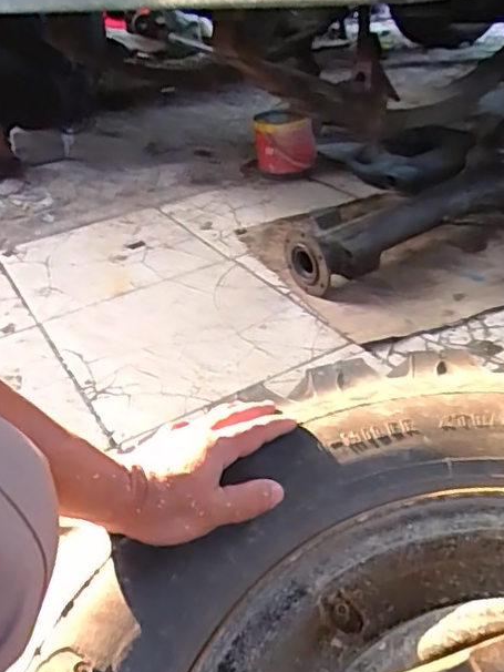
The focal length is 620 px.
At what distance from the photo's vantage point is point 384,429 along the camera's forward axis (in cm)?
49.7

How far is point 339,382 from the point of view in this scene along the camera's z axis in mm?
574

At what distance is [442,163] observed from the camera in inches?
57.71

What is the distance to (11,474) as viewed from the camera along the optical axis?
0.24m

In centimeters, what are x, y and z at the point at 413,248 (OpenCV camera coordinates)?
(32.1, -17.3, 123.1)

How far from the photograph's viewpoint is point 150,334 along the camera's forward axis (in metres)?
1.07

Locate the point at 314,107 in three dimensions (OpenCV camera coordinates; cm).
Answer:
(10.7, -39.4, 106.3)

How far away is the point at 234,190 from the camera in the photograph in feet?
5.35

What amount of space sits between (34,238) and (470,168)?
1.00 m

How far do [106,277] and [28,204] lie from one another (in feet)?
2.06

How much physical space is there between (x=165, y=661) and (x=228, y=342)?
667 mm

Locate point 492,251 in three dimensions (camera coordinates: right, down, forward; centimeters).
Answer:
(46.3, -16.3, 119.5)

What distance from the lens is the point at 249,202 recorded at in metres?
1.54

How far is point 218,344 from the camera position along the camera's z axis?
1.01 m

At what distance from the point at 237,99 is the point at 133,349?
6.193ft

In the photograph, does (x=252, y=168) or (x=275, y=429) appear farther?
(x=252, y=168)

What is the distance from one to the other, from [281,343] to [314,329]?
0.07 metres

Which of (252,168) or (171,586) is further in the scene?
(252,168)

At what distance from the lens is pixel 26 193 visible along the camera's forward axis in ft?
5.99

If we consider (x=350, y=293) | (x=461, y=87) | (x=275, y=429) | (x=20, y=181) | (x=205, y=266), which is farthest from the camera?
(x=20, y=181)

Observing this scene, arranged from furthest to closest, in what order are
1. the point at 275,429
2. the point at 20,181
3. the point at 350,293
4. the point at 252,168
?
the point at 20,181
the point at 252,168
the point at 350,293
the point at 275,429

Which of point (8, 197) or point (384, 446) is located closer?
point (384, 446)

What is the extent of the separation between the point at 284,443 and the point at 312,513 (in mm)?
61
